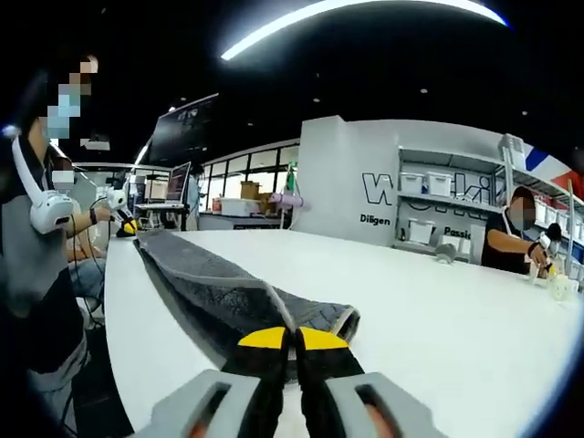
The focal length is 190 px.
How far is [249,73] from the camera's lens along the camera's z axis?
1.881m

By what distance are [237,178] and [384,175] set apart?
12.789 feet

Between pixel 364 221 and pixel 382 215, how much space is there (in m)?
0.289

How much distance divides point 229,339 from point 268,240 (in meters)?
0.731

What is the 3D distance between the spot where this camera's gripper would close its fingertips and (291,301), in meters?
0.122

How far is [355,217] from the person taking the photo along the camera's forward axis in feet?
9.058

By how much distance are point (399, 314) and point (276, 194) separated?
240.8 cm

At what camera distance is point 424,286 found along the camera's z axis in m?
0.401

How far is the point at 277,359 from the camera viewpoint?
74mm

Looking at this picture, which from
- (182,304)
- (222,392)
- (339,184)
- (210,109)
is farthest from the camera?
(339,184)

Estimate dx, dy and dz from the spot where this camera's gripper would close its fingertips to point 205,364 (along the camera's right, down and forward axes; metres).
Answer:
(-0.093, 0.065, 0.008)

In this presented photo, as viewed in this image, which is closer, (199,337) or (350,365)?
(350,365)

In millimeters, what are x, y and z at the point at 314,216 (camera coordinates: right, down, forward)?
(327, -290, 3022)

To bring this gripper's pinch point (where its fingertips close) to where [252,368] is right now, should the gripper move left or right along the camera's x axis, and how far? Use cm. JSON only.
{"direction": "left", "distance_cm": 2.9}

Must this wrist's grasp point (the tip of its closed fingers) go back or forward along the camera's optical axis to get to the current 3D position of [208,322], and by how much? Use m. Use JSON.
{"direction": "forward", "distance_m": 0.076}

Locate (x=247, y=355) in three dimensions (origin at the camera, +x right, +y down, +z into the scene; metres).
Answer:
(-0.021, 0.056, 0.075)

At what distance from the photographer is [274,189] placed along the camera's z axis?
423.7 centimetres

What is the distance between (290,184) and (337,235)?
3.454 feet

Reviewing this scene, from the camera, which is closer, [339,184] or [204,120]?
[204,120]

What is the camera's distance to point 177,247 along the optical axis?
0.465 m

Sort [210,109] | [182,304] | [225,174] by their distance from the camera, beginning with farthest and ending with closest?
[225,174] > [210,109] > [182,304]

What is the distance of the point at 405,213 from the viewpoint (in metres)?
2.313

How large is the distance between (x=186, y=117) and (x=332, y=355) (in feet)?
4.139

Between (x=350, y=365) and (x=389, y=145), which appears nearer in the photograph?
(x=350, y=365)

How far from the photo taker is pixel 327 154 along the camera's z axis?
282.9 centimetres

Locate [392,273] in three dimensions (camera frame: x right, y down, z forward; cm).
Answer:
(29.2, 11.2, 50.7)

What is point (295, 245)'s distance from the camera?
0.819 m
